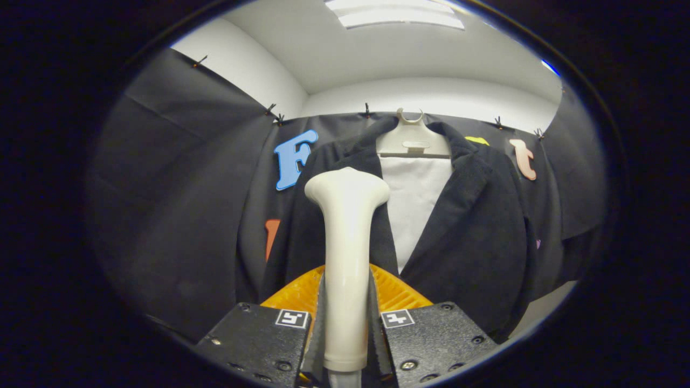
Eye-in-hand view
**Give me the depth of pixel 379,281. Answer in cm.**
Approximately 10.9 centimeters

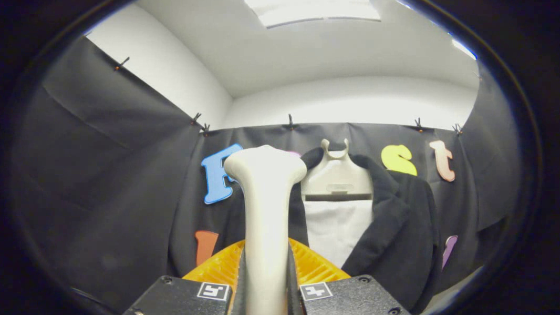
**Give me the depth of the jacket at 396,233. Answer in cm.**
Approximately 17.5 centimeters

